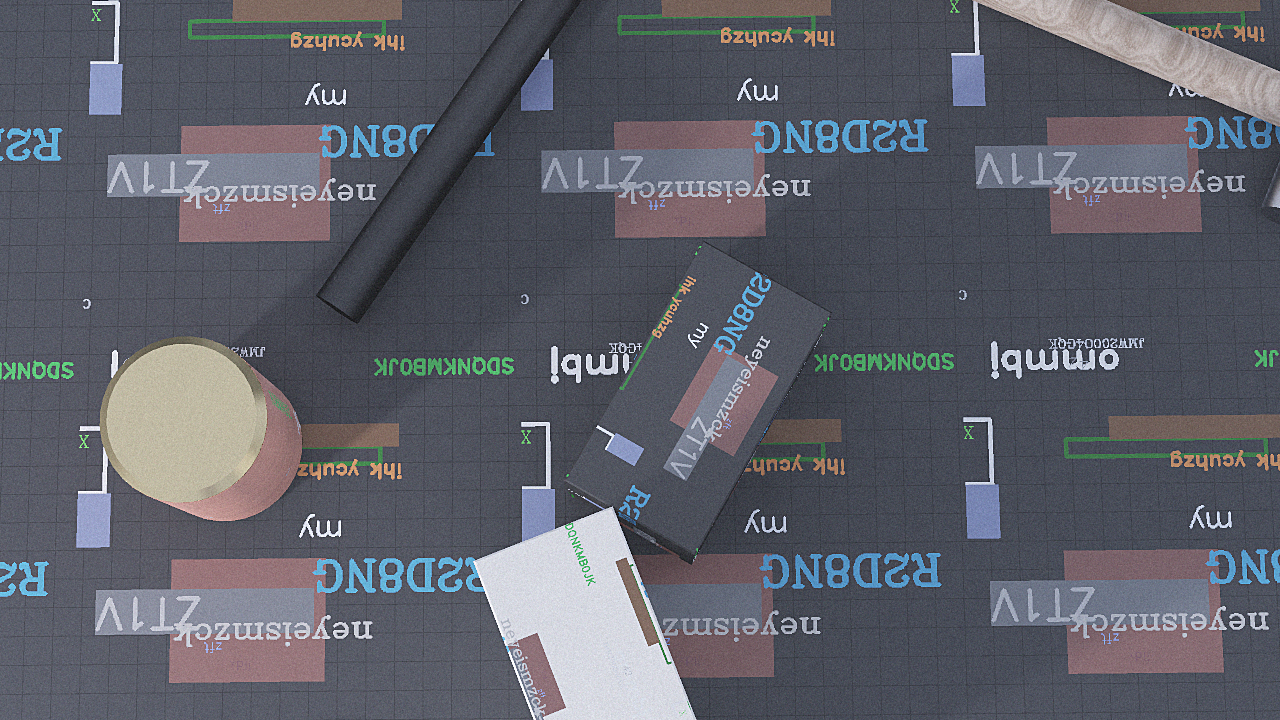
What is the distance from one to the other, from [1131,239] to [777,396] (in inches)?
8.46

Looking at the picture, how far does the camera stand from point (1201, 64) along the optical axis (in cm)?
107.8

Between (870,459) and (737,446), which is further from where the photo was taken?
(870,459)

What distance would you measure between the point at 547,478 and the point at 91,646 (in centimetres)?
23.4

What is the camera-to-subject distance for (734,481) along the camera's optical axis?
3.272 ft

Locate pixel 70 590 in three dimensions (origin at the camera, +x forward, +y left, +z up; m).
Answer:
(1.065, 0.276, -0.112)

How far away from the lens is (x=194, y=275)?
108.8cm

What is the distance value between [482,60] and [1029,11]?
271 millimetres

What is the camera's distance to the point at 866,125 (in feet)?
3.607

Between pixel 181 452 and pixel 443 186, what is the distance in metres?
0.197

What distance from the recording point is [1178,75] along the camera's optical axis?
3.554ft

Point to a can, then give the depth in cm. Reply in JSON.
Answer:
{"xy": [200, 429], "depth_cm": 96.6}

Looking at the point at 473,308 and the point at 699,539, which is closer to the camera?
the point at 699,539

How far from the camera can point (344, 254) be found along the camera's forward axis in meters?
1.074

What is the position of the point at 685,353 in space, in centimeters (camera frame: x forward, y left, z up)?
(100.6, -2.1, 0.3)

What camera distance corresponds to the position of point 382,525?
3.508ft

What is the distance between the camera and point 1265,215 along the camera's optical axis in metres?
1.087

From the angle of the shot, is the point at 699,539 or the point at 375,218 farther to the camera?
the point at 375,218
